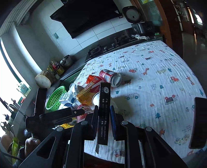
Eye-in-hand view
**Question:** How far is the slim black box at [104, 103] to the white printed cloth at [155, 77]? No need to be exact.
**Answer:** 28 centimeters.

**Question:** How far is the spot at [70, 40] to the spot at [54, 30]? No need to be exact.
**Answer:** 39 centimeters.

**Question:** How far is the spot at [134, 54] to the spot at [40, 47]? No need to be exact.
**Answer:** 161 centimeters.

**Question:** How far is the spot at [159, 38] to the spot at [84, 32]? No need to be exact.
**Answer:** 114 centimeters.

